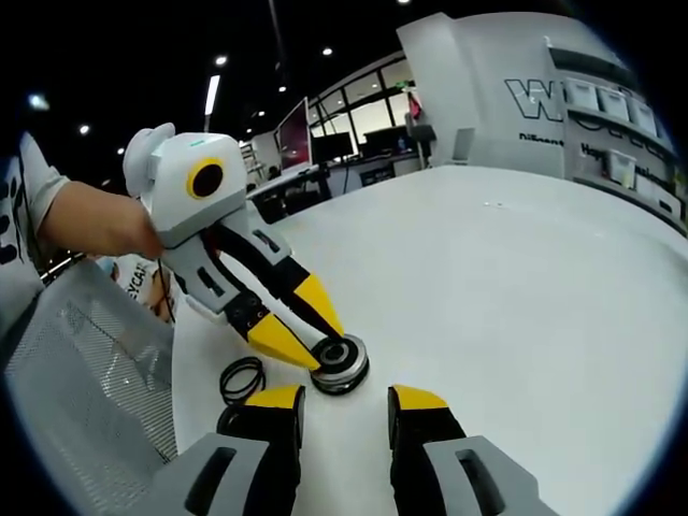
**Let me know the depth of the point at (x=152, y=325).**
It's roughly 23.6 cm from the lens.

**Let me know the depth of the point at (x=301, y=149).**
It's roughly 66.0 cm from the lens.

**Let me know the depth of the point at (x=258, y=175).**
It's roughly 408.2 cm from the lens.

**Let me know the depth of the point at (x=468, y=97).**
It's roughly 146.2 cm from the lens.

